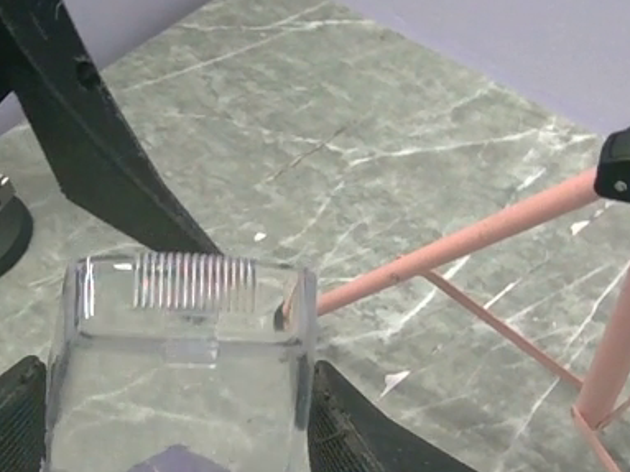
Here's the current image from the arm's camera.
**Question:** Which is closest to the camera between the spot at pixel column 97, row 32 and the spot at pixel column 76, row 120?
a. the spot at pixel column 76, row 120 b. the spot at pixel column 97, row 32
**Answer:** a. the spot at pixel column 76, row 120

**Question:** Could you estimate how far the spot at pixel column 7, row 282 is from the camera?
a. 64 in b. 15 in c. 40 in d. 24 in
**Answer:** d. 24 in

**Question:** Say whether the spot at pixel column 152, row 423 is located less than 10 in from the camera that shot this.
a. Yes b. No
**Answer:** a. Yes

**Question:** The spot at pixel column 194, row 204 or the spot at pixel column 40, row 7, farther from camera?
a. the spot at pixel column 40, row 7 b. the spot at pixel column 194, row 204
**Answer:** b. the spot at pixel column 194, row 204

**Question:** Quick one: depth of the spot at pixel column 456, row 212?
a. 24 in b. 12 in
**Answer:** a. 24 in

